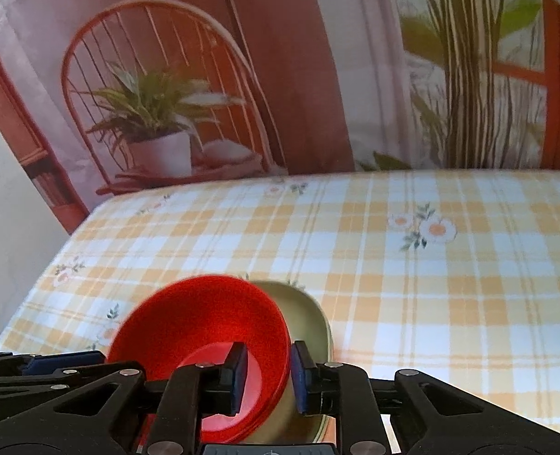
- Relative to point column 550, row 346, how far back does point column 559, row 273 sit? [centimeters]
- Around 4.2 cm
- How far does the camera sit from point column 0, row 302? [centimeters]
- Around 85.4 cm
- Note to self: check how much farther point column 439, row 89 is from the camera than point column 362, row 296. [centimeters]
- Around 10.9 cm
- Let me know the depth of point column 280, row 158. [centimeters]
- Around 56.1 cm
